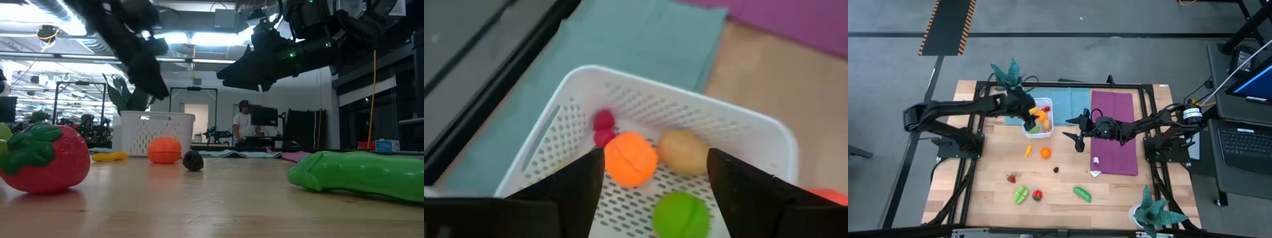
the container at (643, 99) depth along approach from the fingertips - 11 cm.
